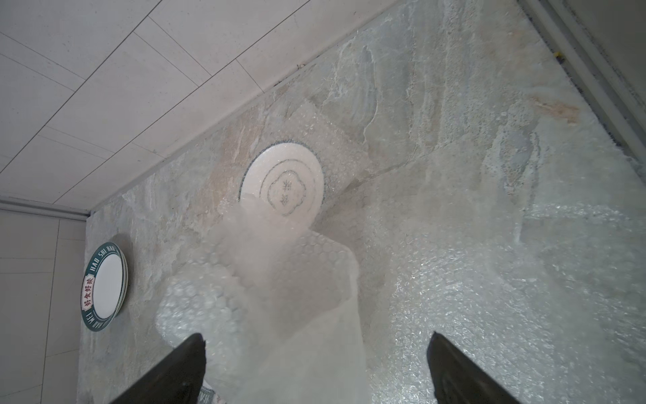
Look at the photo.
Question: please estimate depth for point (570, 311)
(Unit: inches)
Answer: 9.1 in

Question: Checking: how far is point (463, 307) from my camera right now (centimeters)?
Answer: 27.2 cm

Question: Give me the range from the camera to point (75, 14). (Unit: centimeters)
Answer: 29.9 cm

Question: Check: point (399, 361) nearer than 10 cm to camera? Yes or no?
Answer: no

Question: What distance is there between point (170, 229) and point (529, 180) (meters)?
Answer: 0.665 m

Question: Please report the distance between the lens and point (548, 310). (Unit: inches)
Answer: 9.4 in

